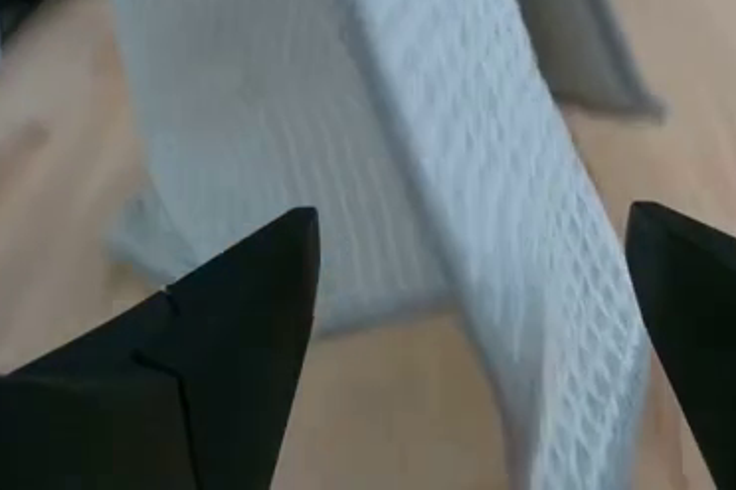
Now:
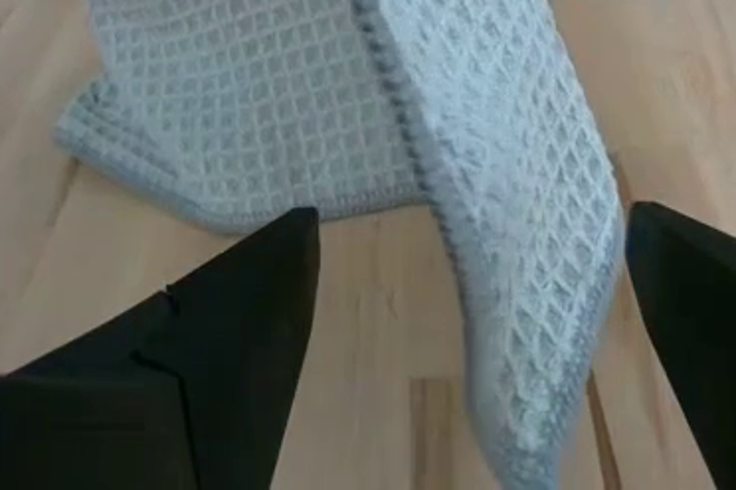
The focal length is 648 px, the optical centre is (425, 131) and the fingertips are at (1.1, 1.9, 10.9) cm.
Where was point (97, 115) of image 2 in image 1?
[142, 224]
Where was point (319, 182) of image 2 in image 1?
[354, 293]
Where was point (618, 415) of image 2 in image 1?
out of view
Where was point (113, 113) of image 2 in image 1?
[156, 220]
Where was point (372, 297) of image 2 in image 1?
[408, 410]
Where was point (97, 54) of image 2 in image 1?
[143, 159]
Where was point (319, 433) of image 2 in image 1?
out of view
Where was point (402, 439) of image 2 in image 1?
out of view
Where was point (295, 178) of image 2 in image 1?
[331, 289]
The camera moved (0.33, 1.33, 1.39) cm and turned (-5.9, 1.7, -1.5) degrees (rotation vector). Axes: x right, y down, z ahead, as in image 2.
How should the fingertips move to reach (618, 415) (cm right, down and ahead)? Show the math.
Same point in image 1: out of view, so can't triangulate
Estimated depth ≈ 14.8 cm
Right of the camera = (x − centre x) × depth ÷ focal length = (618 − 425) × 14.8 ÷ 648 = 4.4 cm
Down from the camera = (y − centre y) × depth ÷ focal length = (415 − 131) × 14.8 ÷ 648 = 6.5 cm
Offset = (right, down, depth) − fingertips = (4.4, 6.5, 14.8) − (1.1, 1.9, 10.9) = (3.3, 4.6, 3.9) cm
If I closed now, would that point be between the fingertips? no
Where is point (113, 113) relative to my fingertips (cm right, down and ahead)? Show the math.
Same point in image 1: (156, 220)
Lens distortion: small
Without the rotation = (156, 220) rotated by (5.9, -1.7, 1.5) degrees = (134, 146)
Parallax in y = 146 − 113 = 33 px
Pixels from centre = 146 − 131 = 15 px
Depth = (focal length × move down − pixels from centre × move ahead) ÷ parallax = (648 × 1.33 − 15 × 1.39) ÷ 33 = (861.84 − 20.85) ÷ 33 = 840.99 ÷ 33 = 25.5 cm
Right of the camera = (x − centre x) × depth ÷ focal length = (113 − 425) × 25.5 ÷ 648 = -12.3 cm
Down from the camera = (y − centre y) × depth ÷ focal length = (113 − 131) × 25.5 ÷ 648 = -0.7 cm
Offset = (right, down, depth) − fingertips = (-12.3, -0.7, 25.5) − (1.1, 1.9, 10.9) = (-13.4, -2.6, 14.6) cm
If I closed now, would that point be between the fingertips? no
